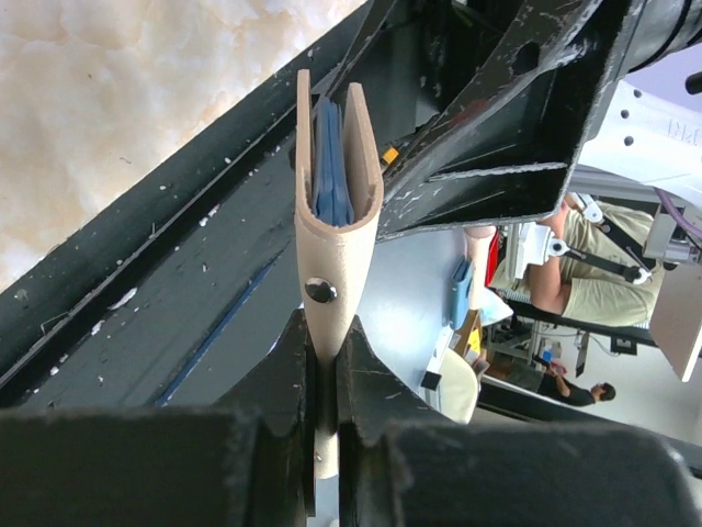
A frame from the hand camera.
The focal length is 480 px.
Relative to the camera, is the spot at (540, 193) nearer than the spot at (287, 21)? Yes or no? -> Yes.
Relative to the camera, is the spot at (676, 392) nearer than the spot at (683, 313)? Yes or no? -> No.
Relative to the camera, is the spot at (506, 150) nearer than the spot at (420, 279)? Yes or no? -> Yes.
How far away does the spot at (258, 134) sit from the point where this was shot (m)? -> 0.287
Say how far the spot at (420, 279) is from the spot at (540, 193). In m, please. -> 0.457
